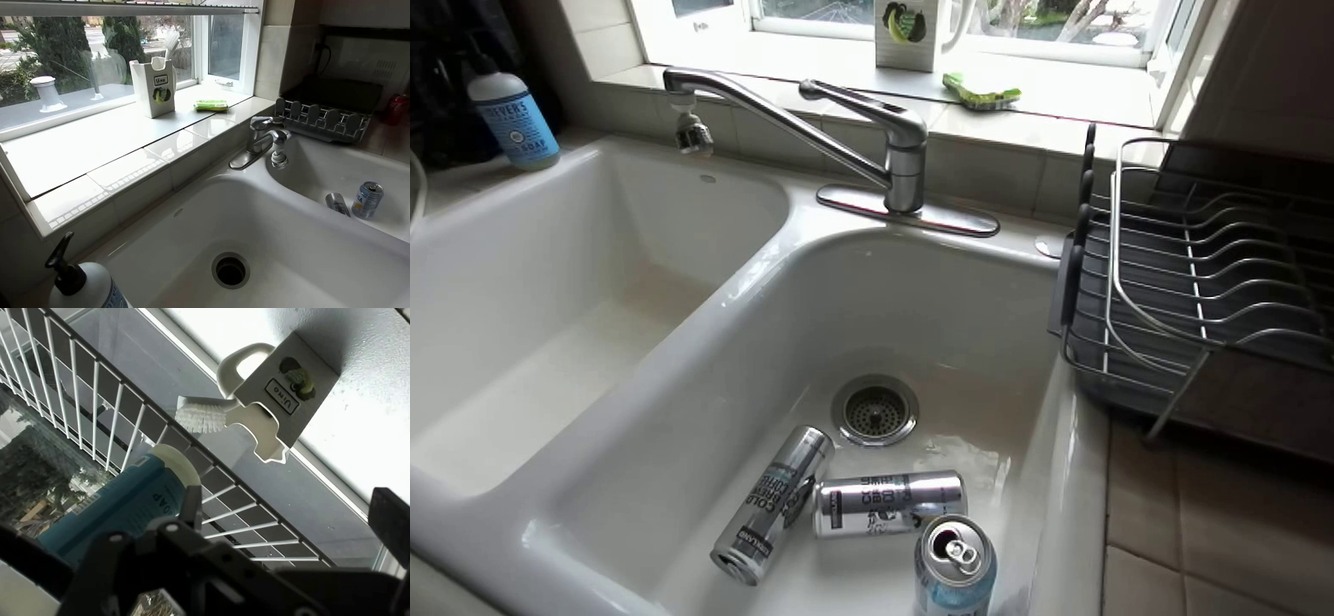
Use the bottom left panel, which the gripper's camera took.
camera to the shelf @ (168,420) distance pls
(in m)
0.264

Distance of the spot at pixel (22,391) from the lens? (in m)
0.463

Compute the depth of the spot at pixel (294,423) in camera coordinates. (in m)
0.451

Distance from camera: which is greater, the spot at pixel (318,441) or the spot at pixel (294,491)?
spot at pixel (294,491)

